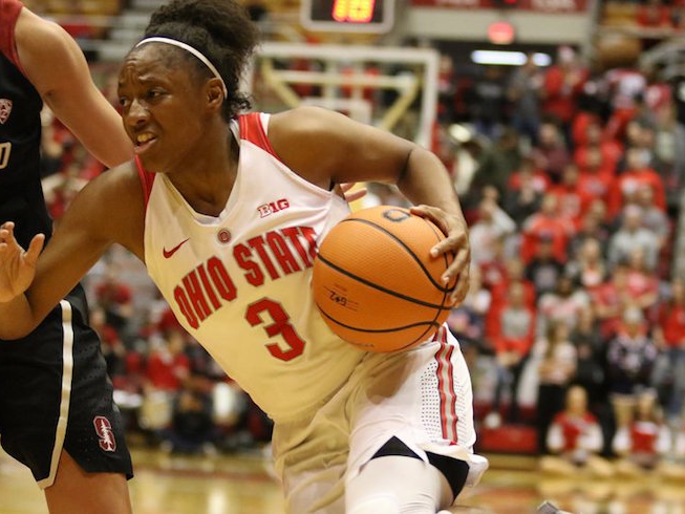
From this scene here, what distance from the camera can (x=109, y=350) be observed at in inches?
480

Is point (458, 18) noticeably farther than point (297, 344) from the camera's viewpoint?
Yes

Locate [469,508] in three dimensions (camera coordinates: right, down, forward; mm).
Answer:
(364, 721, 3487)

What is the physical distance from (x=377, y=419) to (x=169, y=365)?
886 cm

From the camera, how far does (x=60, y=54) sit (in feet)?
11.5

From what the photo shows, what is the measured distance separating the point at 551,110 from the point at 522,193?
90.4 inches

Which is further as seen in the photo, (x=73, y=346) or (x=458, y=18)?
(x=458, y=18)

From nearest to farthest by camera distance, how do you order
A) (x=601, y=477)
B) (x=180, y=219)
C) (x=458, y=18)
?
(x=180, y=219) → (x=601, y=477) → (x=458, y=18)

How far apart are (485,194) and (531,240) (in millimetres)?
843

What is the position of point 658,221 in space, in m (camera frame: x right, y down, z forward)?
(3.55, -0.40, 13.64)

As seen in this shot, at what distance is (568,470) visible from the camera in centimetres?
1113

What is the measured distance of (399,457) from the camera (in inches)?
133

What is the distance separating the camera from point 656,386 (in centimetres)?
1205

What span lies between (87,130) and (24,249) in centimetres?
41

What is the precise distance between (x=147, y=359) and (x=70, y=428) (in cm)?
882

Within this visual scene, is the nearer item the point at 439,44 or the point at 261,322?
the point at 261,322

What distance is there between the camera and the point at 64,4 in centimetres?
1872

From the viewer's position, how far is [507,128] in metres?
15.1

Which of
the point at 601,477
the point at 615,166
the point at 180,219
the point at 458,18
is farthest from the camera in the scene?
the point at 458,18

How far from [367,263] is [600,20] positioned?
1649 centimetres

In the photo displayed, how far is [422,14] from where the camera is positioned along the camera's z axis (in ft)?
60.5

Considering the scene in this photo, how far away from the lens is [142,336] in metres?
12.6

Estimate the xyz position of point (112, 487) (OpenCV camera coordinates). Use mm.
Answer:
(-682, 684, 3624)
